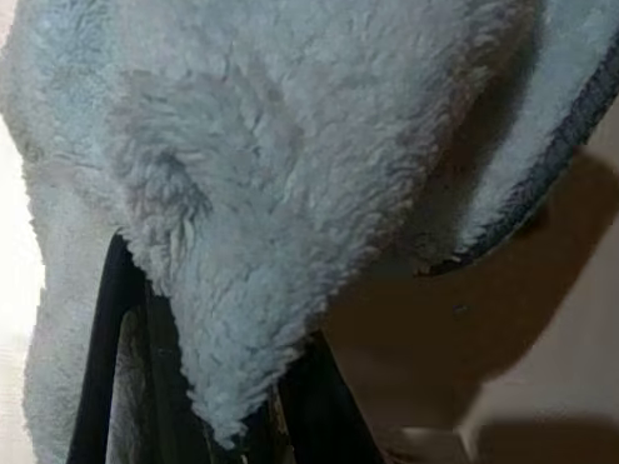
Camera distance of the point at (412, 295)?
About 31.2 cm.

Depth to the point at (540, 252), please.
About 31.6 cm.

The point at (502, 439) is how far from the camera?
About 30.6 cm.

